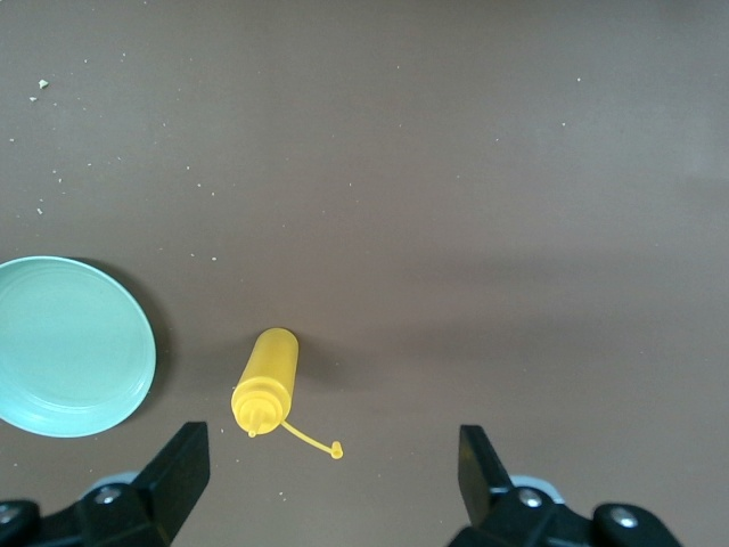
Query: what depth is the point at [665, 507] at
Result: 23 inches
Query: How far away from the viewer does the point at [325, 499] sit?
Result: 21 inches
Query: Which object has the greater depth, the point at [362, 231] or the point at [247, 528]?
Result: The point at [247, 528]
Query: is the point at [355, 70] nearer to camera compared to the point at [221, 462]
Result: Yep
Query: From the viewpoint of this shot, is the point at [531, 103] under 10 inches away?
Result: Nope
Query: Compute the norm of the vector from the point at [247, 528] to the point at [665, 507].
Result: 21 inches
